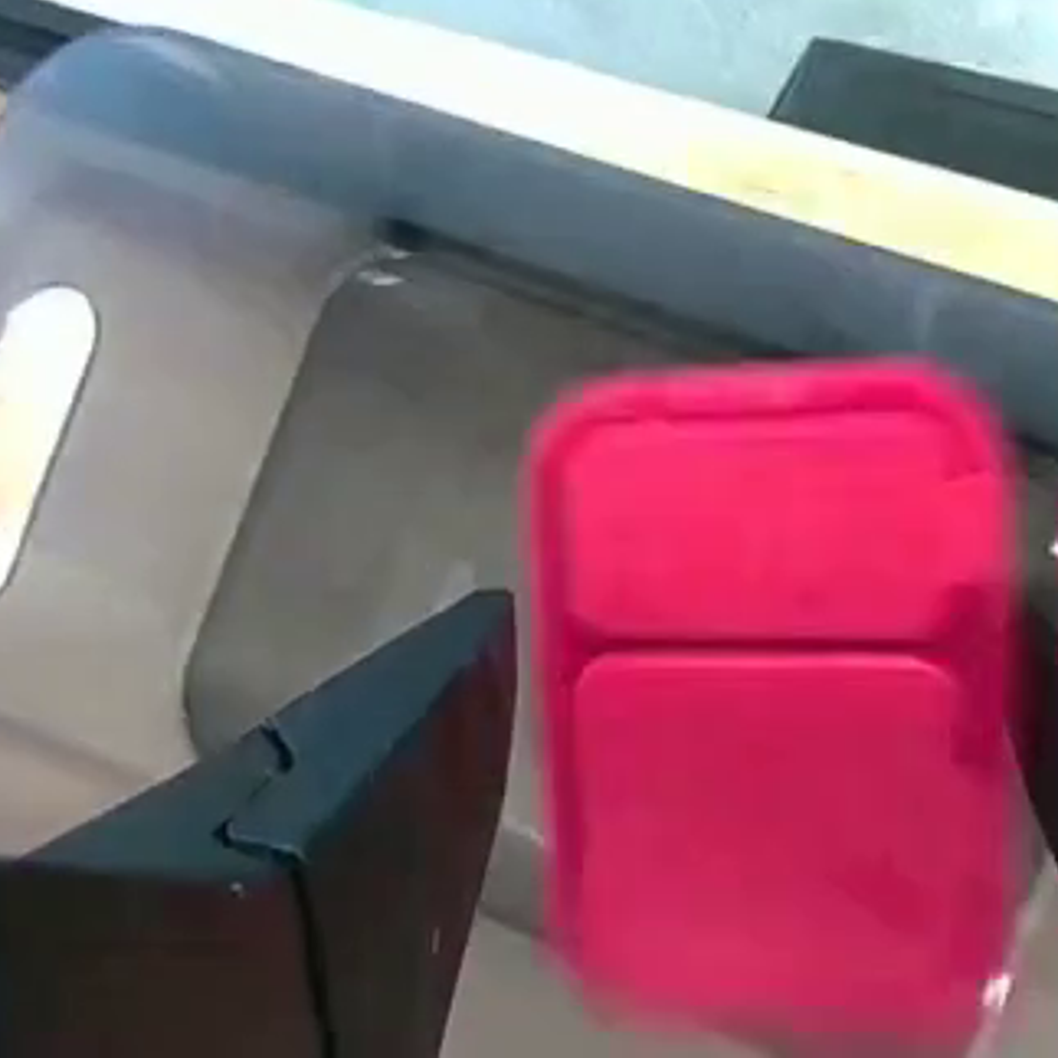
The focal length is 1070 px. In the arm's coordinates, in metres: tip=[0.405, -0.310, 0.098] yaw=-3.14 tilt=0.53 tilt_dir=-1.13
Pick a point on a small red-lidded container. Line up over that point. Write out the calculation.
Small red-lidded container: at (771, 502)
Where the gripper would land: (786, 647)
Offset right in the picture ≈ 0.001 m
Offset up in the picture ≈ 0.013 m
Picture right, in the arm's axes = (cos(yaw), sin(yaw)) = (cos(-3.14), sin(-3.14)) = (-1.000, -0.002)
Picture up, in the arm's axes = (-sin(yaw), cos(yaw)) = (0.002, -1.000)
Move = offset right × picture right + offset up × picture up = 0.001 × (-1.000, -0.002) + 0.013 × (0.002, -1.000) = (-0.001, -0.013) m
New position = tip + move = (0.405, -0.310) + (-0.001, -0.013) = (0.404, -0.323) m
Length of the move = √((-0.001)² + (-0.013)²) = 0.013 m
Lined up before the move (within 0.02 m)? 0.013 < 0.02, so yes
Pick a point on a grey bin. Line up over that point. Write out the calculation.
Grey bin: at (355, 266)
Where the gripper would land: (786, 647)
Offset right in the picture ≈ -0.107 m
Offset up in the picture ≈ 0.075 m
Picture right, in the arm's axes = (cos(yaw), sin(yaw)) = (cos(-3.14), sin(-3.14)) = (-1.000, -0.002)
Picture up, in the arm's axes = (-sin(yaw), cos(yaw)) = (0.002, -1.000)
Move = offset right × picture right + offset up × picture up = -0.107 × (-1.000, -0.002) + 0.075 × (0.002, -1.000) = (0.107, -0.075) m
New position = tip + move = (0.405, -0.310) + (0.107, -0.075) = (0.512, -0.385) m
Length of the move = √(0.107² + (-0.075)²) = 0.131 m
Lined up before the move (within 0.02 m)? 0.131 ≥ 0.02, so no
